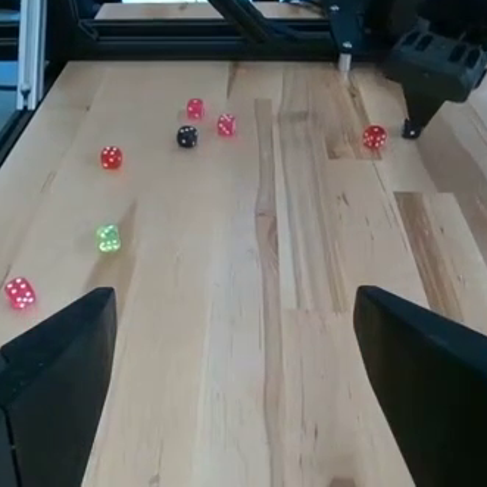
(1) If the pink die at 225,119 were picked up and set down right beside the red die at 19,293, would it have moved mostly away from the camera or toward the camera?
(A) toward the camera
(B) away from the camera
Solution: (A) toward the camera
(2) Were the photo reflected across its vertical midline, where would the green die at 108,234 end up, left or right?
(A) left
(B) right
Solution: (B) right
(3) Plotting raw top-origin pixel (x, y) centers on a standard y-up chart, which point sits nearer the chart's bottom, the pink die at 225,119 or the green die at 108,234?
(A) the green die
(B) the pink die
Solution: (B) the pink die
(4) To crop this photo so the green die at 108,234 stays in but the red die at 19,293 is cut off, which side should I trim from, left or right?
(A) right
(B) left
Solution: (B) left
(5) A point further along the ray from the pink die at 225,119 past the red die at 19,293 lies on which side of the red die at 19,293, left or right?
(A) left
(B) right
Solution: (A) left
(6) Suppose the image is mirrored top-to-bottom; is the pink die at 225,119 then positioned higher in it than the green die at 108,234?
(A) yes
(B) no
Solution: (B) no
